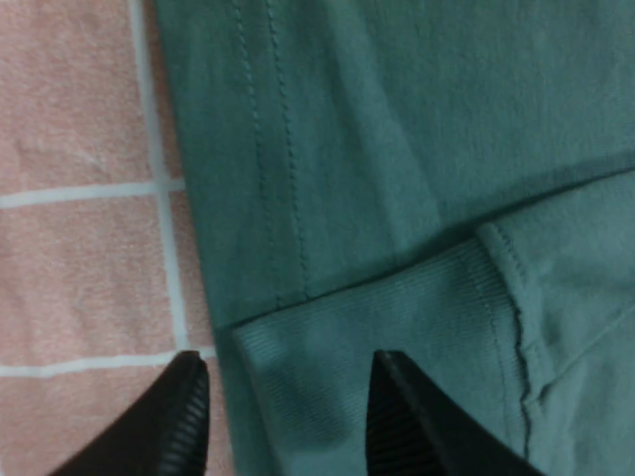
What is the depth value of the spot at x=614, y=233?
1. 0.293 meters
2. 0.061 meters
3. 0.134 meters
3. 0.134 meters
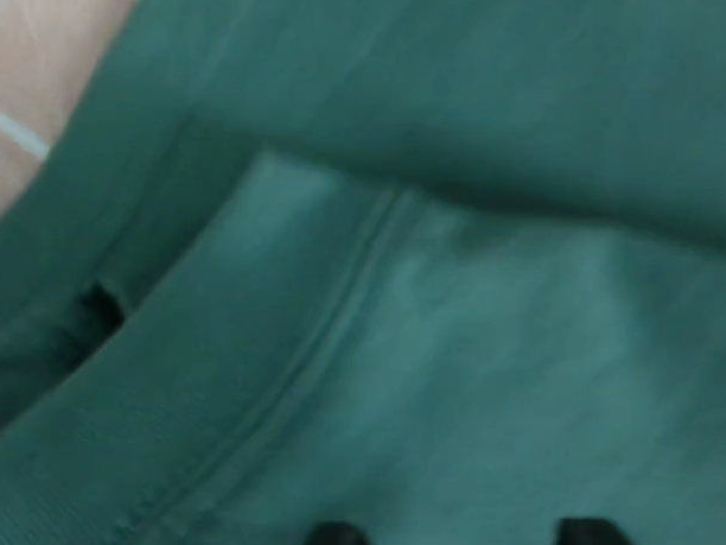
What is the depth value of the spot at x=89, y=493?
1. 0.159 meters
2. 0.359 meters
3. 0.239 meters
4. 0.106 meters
1. 0.159 meters
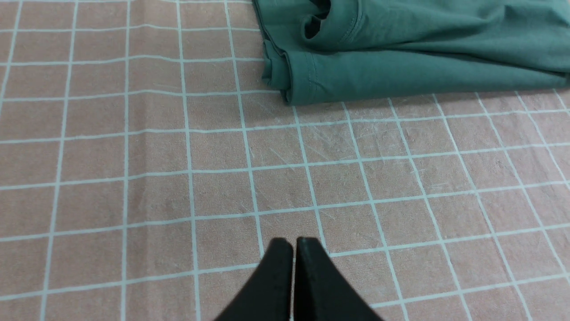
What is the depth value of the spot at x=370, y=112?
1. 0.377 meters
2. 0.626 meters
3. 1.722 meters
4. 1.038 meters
1. 0.377 meters
